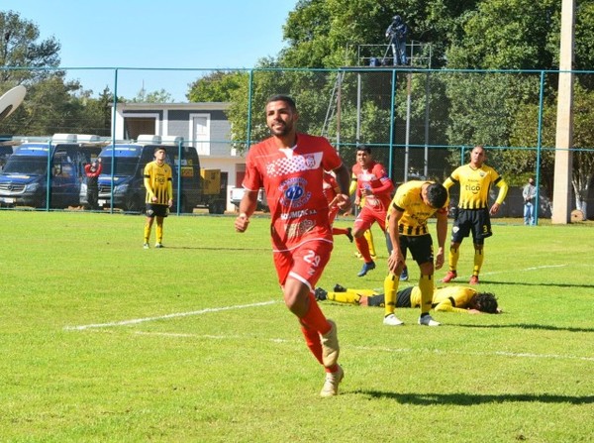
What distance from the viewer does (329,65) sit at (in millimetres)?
65500

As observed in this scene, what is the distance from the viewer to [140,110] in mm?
63375

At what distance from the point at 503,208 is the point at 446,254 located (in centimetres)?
2291

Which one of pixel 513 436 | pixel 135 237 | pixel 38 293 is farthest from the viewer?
pixel 135 237

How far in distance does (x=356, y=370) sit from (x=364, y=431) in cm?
226

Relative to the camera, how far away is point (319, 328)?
834 centimetres

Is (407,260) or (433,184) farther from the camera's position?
(407,260)

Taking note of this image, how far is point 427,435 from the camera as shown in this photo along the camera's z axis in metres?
6.95

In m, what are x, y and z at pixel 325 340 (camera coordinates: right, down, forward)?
(0.20, 0.84, 8.36)

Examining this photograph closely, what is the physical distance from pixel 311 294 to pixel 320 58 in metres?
61.6

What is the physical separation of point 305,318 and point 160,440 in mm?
1845

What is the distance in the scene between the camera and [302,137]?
8617 millimetres

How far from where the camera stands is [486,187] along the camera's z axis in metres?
18.6

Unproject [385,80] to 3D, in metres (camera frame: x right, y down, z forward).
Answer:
(3.27, -5.19, 43.44)

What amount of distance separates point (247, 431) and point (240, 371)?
7.08ft

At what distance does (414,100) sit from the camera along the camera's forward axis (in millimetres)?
43594

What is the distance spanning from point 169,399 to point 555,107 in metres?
45.7

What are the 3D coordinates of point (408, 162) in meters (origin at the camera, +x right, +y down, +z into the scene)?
(4.02, -2.14, 42.44)

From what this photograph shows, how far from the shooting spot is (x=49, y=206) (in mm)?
44469

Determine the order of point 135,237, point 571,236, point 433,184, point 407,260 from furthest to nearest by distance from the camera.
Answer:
point 571,236 > point 135,237 > point 407,260 > point 433,184

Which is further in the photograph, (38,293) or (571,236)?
(571,236)

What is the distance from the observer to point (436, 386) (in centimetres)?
862

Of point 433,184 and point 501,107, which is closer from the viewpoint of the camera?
point 433,184
